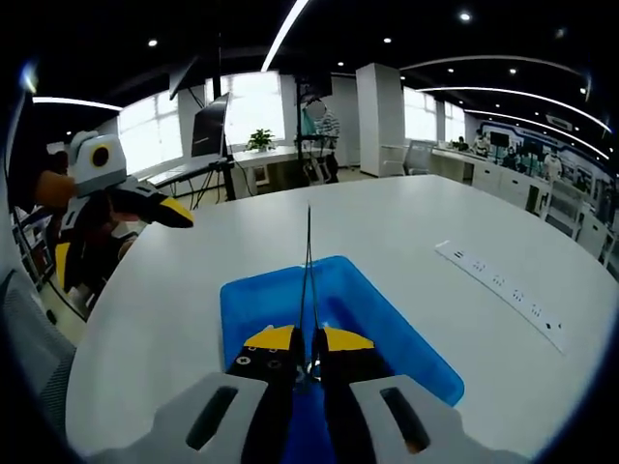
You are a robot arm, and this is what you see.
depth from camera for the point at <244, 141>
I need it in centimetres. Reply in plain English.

Looking through the camera, the point at <244, 141> is about 370 cm away.

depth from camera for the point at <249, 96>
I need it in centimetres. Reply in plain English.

Looking through the camera, the point at <249, 96> is about 333 cm away.

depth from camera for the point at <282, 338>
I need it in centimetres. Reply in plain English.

Looking through the camera, the point at <282, 338> is about 9 cm away.

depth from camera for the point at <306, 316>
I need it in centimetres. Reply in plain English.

Looking through the camera, the point at <306, 316> is about 19 cm away.

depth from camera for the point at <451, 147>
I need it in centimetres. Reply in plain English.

Looking through the camera, the point at <451, 147> is about 381 cm away.

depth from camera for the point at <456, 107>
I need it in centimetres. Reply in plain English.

Looking through the camera, the point at <456, 107> is about 424 cm away.

